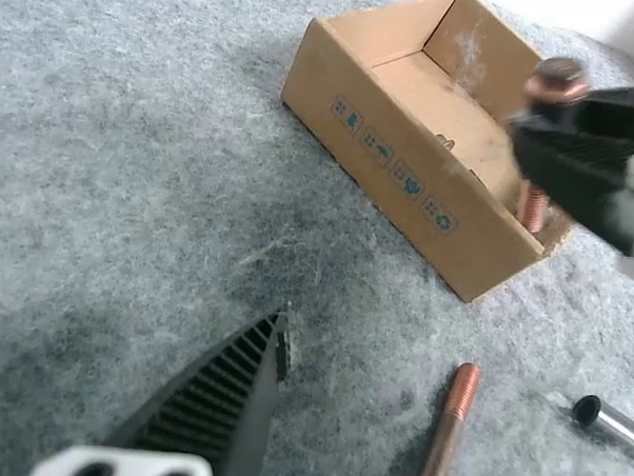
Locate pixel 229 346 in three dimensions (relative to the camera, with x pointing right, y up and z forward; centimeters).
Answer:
(-1.9, -2.4, 10.3)

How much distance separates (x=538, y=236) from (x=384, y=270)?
7.7 cm

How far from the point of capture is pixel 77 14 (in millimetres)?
248

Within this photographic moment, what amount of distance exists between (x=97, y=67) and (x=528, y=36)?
393 millimetres

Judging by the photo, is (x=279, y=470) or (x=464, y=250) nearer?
(x=279, y=470)

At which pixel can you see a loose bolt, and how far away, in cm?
[446, 433], 18.6 cm

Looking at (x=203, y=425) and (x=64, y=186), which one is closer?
(x=203, y=425)

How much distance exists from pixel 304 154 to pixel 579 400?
18.2cm

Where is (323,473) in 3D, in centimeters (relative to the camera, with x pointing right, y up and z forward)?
(0.2, -8.3, 16.8)

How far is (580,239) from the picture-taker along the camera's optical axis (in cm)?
30.2

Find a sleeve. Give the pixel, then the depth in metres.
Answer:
(614, 424), 0.213 metres

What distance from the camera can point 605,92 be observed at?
0.178 metres

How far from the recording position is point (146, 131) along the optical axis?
0.730 ft

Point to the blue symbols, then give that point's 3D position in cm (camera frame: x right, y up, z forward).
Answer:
(412, 186), at (4.6, 2.5, 22.8)

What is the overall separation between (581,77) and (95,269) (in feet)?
0.604

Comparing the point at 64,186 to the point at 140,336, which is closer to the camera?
the point at 140,336

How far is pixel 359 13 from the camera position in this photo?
0.829 feet

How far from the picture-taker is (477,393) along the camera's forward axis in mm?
211

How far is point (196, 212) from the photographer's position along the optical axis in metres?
0.208

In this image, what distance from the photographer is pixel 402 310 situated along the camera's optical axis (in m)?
0.221
